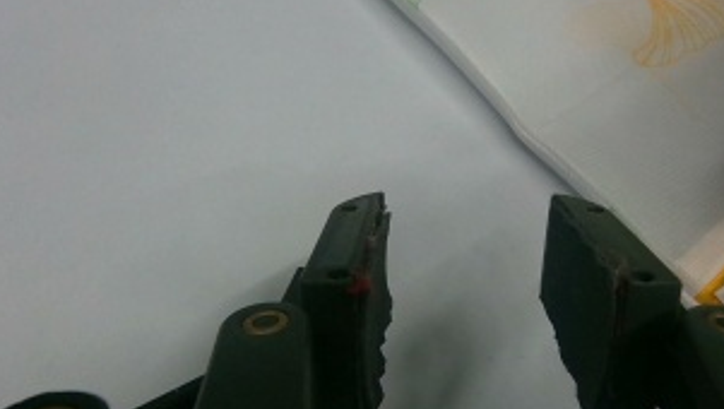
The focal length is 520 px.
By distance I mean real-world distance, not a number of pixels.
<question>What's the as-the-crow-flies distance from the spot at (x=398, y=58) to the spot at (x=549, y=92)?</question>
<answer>0.051m.</answer>
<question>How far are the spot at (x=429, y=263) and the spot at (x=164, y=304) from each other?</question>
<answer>0.068m.</answer>
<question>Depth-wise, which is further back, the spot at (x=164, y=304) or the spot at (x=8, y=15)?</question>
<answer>The spot at (x=8, y=15).</answer>
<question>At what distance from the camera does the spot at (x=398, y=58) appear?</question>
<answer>0.175m.</answer>
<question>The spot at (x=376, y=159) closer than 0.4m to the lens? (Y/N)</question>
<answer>Y.</answer>
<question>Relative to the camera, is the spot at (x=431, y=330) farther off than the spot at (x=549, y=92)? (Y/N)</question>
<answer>N.</answer>
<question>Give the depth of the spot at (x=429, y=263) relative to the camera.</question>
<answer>0.139m.</answer>
